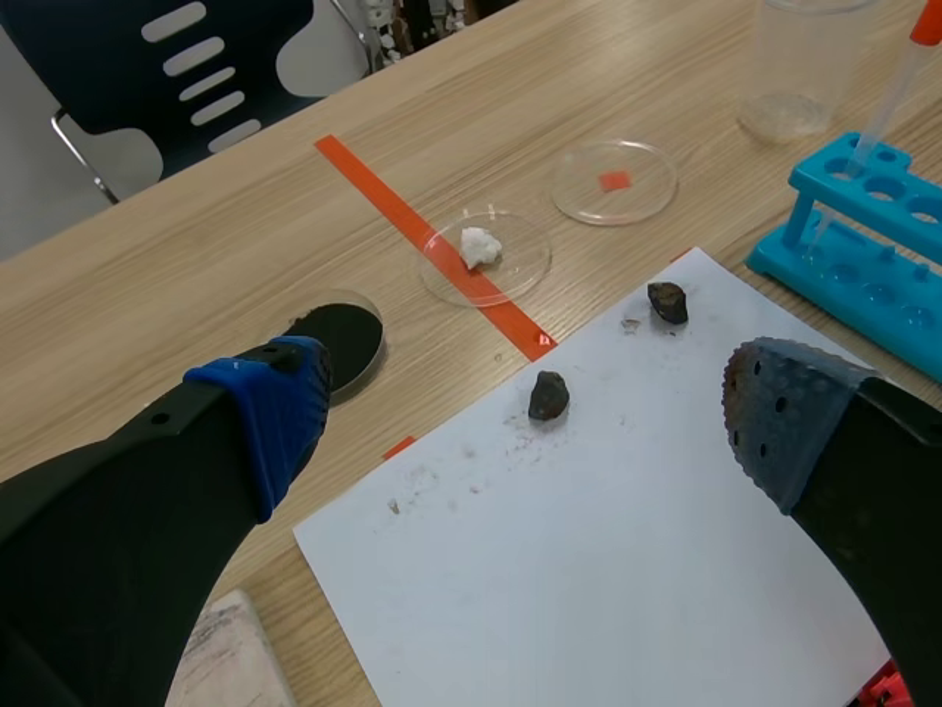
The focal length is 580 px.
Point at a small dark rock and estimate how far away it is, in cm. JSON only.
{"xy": [551, 396], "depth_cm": 30.8}
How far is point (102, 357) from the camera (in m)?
0.403
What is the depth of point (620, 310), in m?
0.356
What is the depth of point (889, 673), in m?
0.230
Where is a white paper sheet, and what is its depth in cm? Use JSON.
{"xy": [590, 560], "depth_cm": 27.2}
